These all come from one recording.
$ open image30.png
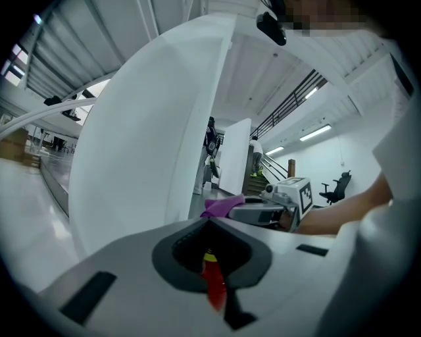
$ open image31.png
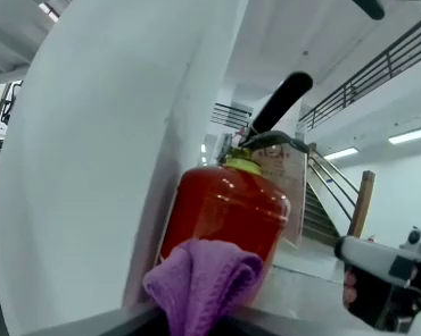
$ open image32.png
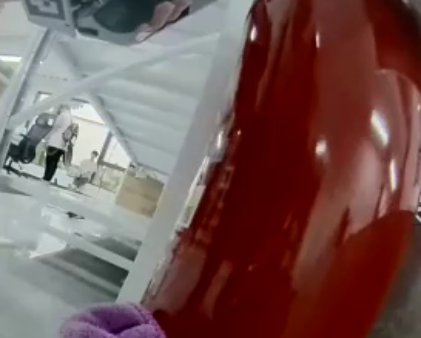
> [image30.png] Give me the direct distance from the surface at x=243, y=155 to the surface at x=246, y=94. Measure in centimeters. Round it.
463
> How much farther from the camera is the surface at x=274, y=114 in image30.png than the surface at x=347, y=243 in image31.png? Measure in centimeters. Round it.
324
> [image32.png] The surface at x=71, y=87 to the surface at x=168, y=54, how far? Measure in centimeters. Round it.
23
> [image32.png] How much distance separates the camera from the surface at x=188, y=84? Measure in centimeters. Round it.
73
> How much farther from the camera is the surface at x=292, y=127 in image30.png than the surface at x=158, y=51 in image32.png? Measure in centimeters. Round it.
186
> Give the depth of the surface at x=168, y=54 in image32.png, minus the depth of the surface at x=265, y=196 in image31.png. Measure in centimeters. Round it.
36
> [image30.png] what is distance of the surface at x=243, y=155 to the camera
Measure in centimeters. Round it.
211
